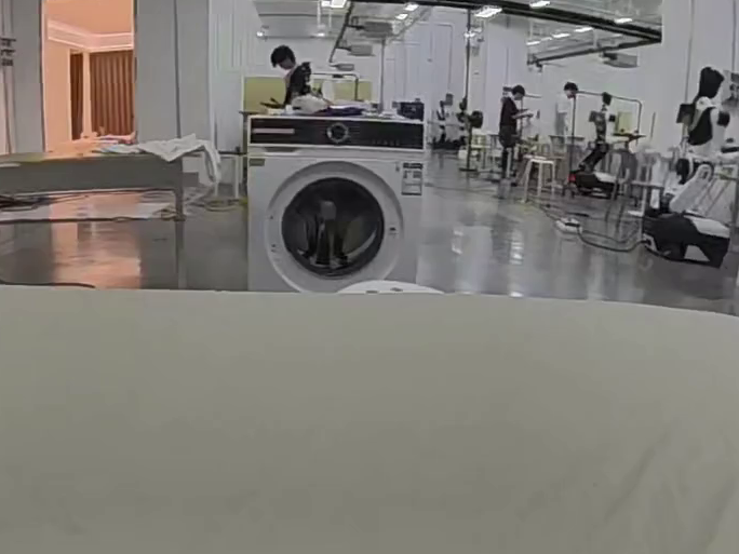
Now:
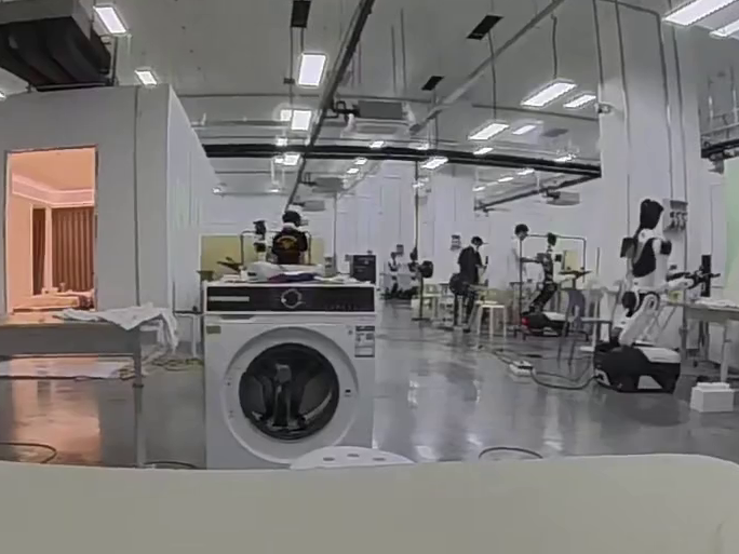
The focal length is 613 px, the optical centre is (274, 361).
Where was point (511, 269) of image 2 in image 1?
[562, 126]
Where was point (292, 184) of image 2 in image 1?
[338, 27]
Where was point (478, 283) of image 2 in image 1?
[528, 137]
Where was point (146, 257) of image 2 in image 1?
[187, 97]
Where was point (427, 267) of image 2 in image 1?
[476, 117]
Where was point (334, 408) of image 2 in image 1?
[378, 246]
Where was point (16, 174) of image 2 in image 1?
[52, 19]
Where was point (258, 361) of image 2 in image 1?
[302, 196]
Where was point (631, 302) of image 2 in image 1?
[684, 170]
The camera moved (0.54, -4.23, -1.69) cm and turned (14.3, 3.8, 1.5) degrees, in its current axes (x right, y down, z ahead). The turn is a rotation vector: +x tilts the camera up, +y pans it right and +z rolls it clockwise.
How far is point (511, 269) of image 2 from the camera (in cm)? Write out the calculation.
Same point in image 1: (562, 126)
Lens distortion: too large to triangulate
Depth ≈ 789.1 cm
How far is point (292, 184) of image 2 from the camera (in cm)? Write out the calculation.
Same point in image 1: (338, 27)
Lens distortion: too large to triangulate
Depth ≈ 803.0 cm
